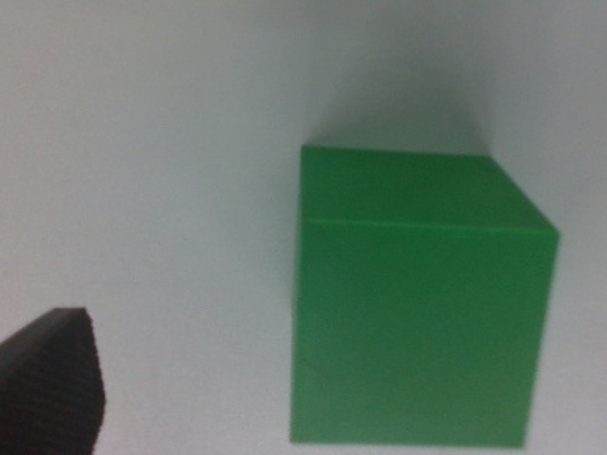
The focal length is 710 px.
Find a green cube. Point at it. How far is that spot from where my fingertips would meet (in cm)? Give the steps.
Where the fingertips would meet: at (372, 347), depth ≈ 11.9 cm
Green cube: at (416, 297), depth ≈ 13.9 cm
Ahead = object depth - fingertip depth = 13.9 - 11.9 = 2.0 cm
Right of the fingertips ≈ 0.9 cm
Down from the fingertips ≈ -0.5 cm
Straight-line distance = √(ahead² + right² + down²) = √(2.0² + 0.9² + (-0.5)²) = 2.2 cm
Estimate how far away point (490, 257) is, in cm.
13.9
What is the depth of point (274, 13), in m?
0.164
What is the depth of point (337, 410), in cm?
14.5
